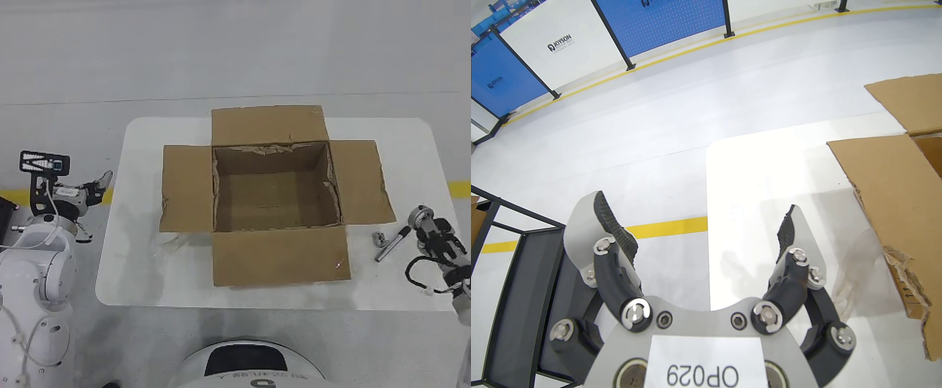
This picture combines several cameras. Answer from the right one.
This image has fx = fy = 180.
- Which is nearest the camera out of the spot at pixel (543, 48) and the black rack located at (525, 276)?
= black rack located at (525, 276)
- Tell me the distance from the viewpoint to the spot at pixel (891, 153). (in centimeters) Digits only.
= 23.6
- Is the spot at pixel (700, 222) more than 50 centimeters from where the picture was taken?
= yes
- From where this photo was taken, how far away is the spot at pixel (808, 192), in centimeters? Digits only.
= 36.9
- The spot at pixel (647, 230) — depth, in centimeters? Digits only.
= 117.4
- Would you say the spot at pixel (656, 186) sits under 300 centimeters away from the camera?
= yes
